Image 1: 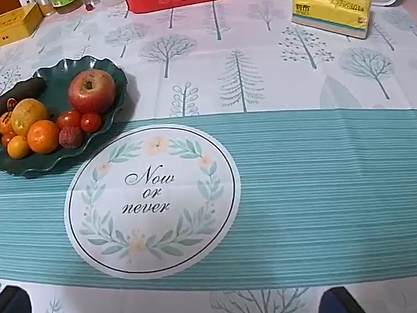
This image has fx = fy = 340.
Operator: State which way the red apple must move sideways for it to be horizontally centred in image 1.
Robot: right
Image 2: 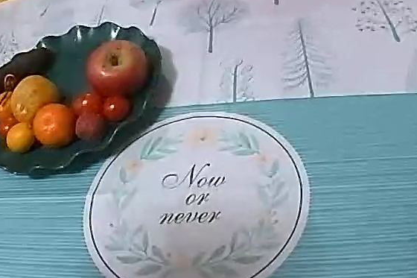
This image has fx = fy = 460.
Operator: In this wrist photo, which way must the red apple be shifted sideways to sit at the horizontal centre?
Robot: right
